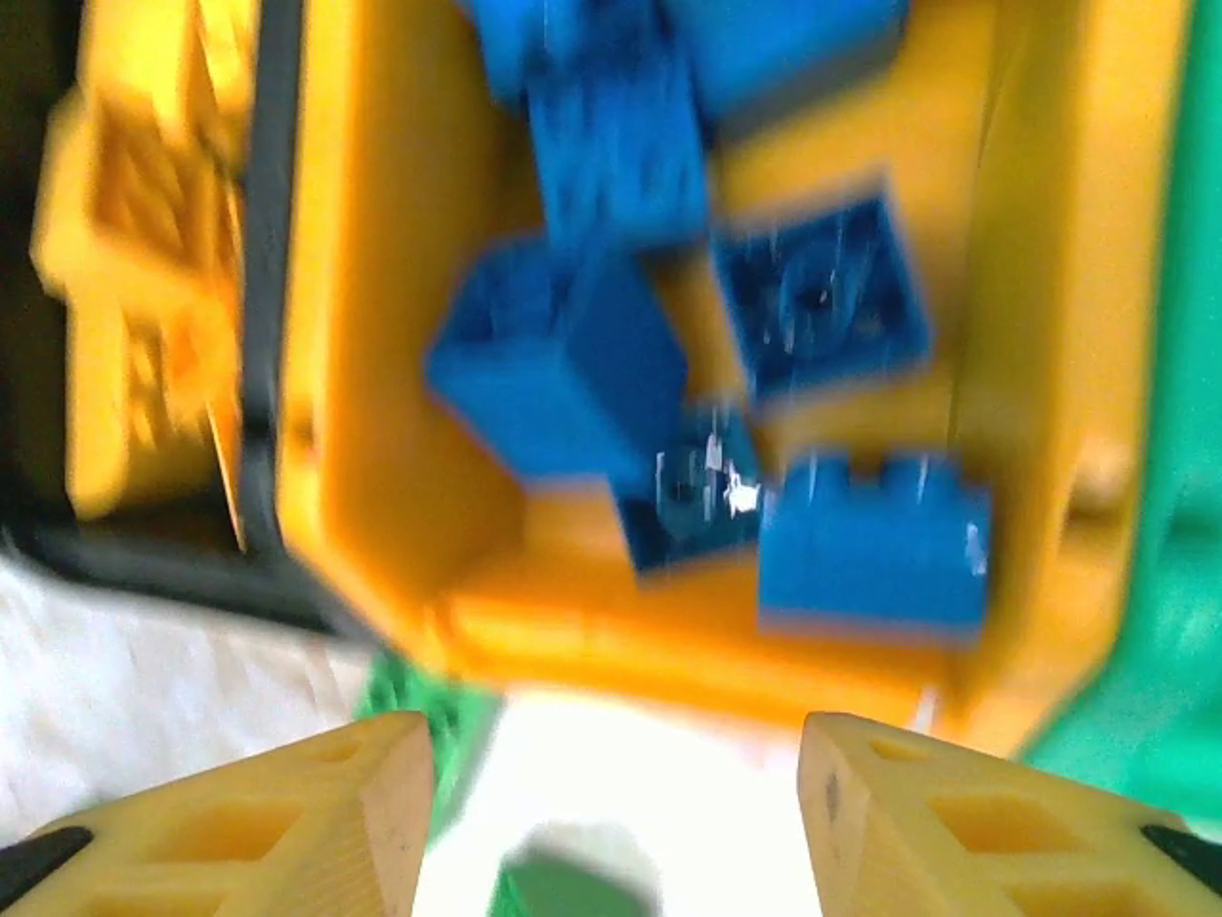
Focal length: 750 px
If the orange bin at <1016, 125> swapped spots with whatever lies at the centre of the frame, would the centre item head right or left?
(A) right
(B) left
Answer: A
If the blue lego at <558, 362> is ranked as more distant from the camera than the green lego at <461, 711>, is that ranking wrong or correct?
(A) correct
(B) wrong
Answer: B
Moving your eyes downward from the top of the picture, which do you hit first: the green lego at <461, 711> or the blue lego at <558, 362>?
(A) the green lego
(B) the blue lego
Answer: B
